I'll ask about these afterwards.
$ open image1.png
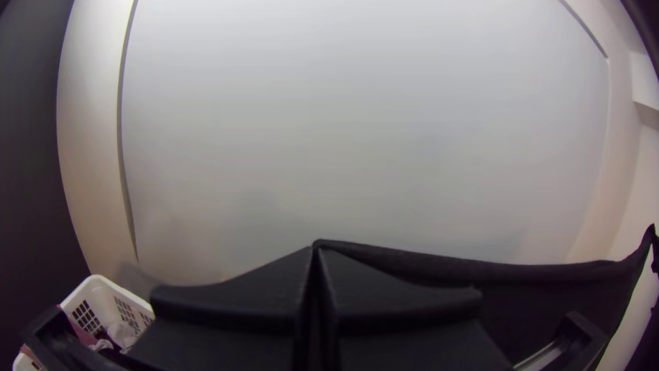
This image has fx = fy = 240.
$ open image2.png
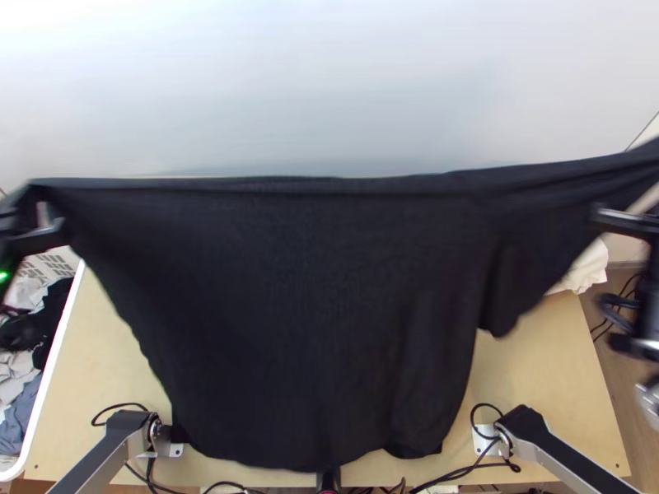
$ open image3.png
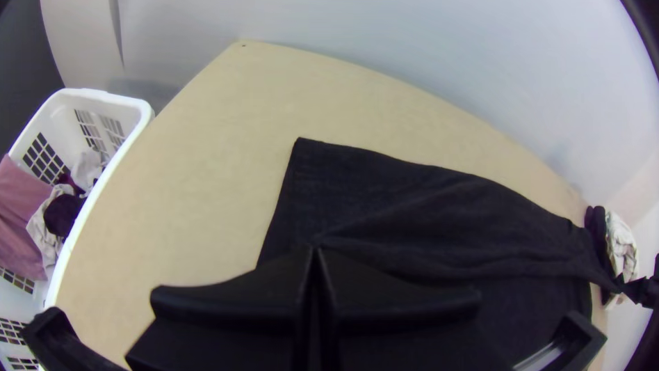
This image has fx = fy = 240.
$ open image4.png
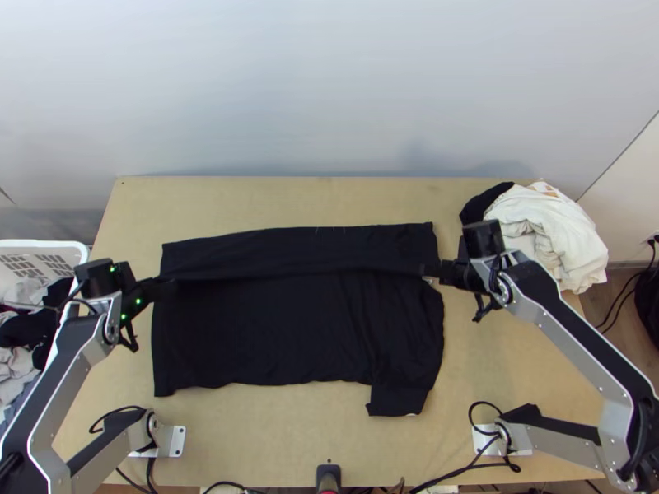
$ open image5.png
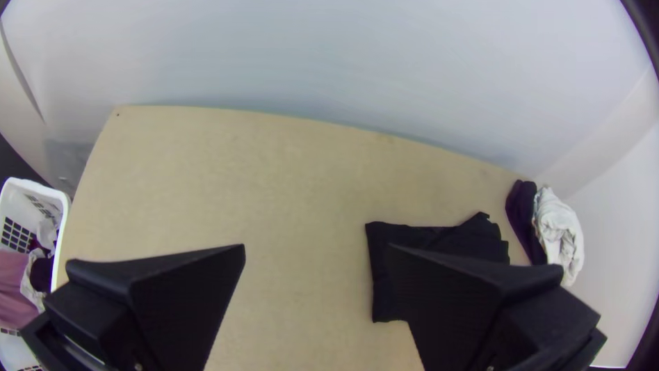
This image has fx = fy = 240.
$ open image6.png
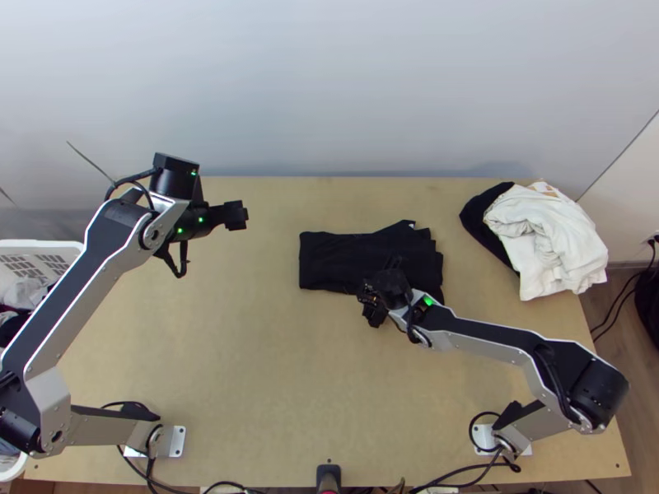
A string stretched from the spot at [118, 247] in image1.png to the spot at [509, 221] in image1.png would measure 142 centimeters.
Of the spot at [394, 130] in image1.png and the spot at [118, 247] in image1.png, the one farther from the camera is the spot at [118, 247] in image1.png.
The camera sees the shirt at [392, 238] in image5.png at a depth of 38 centimeters.
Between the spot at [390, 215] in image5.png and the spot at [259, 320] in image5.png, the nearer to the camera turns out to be the spot at [259, 320] in image5.png.
